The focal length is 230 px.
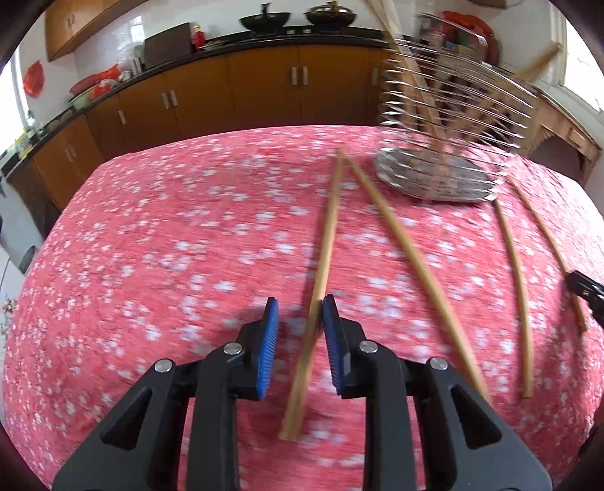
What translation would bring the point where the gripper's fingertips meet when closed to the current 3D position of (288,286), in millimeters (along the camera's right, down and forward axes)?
(-7, -10, 9)

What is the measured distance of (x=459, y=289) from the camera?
13.0 cm

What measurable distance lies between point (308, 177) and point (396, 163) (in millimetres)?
83

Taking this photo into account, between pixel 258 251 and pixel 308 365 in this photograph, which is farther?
pixel 258 251

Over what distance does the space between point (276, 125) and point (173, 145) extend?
1.095 metres

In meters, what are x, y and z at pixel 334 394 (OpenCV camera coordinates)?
(0.016, 0.075, 0.098)

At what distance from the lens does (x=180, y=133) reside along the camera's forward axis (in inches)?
47.13

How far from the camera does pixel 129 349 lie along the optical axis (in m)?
0.109

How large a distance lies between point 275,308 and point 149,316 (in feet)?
0.299

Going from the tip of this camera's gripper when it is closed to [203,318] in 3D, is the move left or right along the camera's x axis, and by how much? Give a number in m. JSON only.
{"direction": "left", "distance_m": 0.059}

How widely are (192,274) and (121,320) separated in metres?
0.067

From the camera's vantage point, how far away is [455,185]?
0.182 meters

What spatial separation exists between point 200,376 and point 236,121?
1407mm

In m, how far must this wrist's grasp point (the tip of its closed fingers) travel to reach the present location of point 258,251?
0.050

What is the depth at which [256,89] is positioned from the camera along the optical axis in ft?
3.420

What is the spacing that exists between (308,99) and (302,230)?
1.233 m

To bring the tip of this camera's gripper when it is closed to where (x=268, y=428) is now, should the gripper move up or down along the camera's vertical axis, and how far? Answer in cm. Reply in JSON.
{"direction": "down", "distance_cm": 5.5}

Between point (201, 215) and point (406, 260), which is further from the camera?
point (201, 215)

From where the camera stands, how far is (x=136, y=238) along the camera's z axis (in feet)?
0.559

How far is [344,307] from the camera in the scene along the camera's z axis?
129 mm

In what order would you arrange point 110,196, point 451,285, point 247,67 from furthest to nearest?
point 247,67, point 110,196, point 451,285

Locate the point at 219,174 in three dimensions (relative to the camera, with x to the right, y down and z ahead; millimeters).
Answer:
(-83, -72, 221)

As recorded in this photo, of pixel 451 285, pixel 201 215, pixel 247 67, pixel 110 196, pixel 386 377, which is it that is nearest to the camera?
pixel 386 377

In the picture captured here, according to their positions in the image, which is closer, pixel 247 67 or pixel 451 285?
pixel 451 285

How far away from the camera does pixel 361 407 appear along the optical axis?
0.093m

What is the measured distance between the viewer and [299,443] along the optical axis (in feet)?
0.269

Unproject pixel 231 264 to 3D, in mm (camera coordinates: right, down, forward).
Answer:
(-46, 13, 151)
